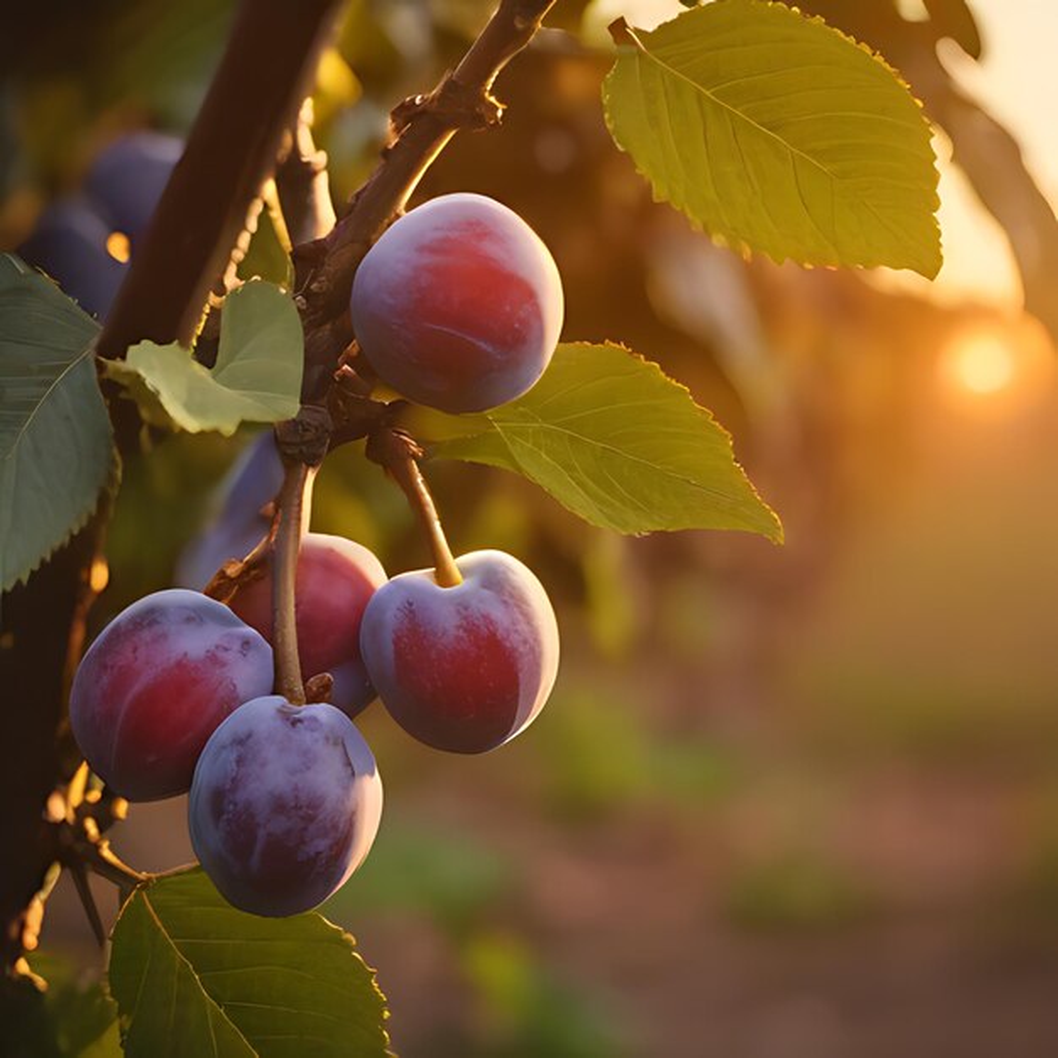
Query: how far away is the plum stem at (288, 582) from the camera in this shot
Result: approximately 45.1 cm
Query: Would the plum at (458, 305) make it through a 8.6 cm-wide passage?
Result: yes
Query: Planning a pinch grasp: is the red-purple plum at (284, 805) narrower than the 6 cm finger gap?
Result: yes
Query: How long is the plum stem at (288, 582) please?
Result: approximately 4.9 cm
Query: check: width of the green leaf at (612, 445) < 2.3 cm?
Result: no
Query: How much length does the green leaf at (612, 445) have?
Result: approximately 8.4 cm
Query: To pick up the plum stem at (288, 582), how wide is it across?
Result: approximately 0.5 cm
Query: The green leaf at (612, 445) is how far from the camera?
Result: approximately 48.6 cm
